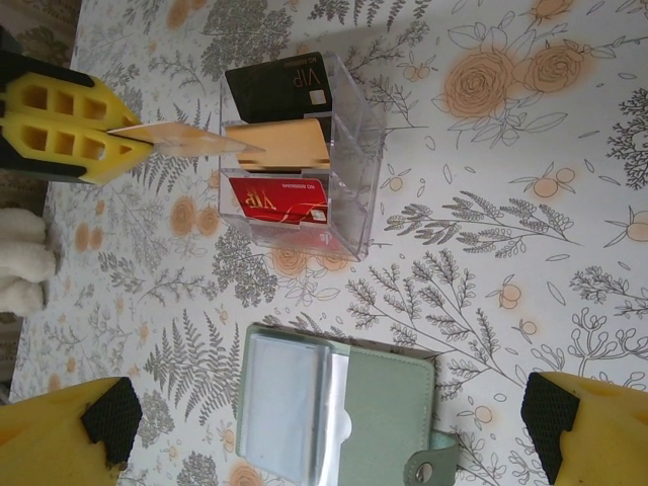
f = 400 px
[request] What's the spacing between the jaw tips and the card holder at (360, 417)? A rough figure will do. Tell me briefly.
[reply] roughly 177 millimeters
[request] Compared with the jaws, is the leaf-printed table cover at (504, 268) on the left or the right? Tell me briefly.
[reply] I'm going with right.
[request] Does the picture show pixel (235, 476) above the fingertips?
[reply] No.
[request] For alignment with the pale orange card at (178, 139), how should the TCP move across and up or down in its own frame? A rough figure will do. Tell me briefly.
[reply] Slide 75 millimeters left and 35 millimeters up.
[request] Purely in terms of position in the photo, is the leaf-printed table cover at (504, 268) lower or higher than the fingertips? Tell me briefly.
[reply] The leaf-printed table cover at (504, 268) is higher in the photo.
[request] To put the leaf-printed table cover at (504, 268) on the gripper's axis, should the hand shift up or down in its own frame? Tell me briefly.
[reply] It's down in the gripper's frame.
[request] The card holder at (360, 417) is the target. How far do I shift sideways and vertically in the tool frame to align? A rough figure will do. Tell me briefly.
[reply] Go 21 millimeters right and 136 millimeters down.
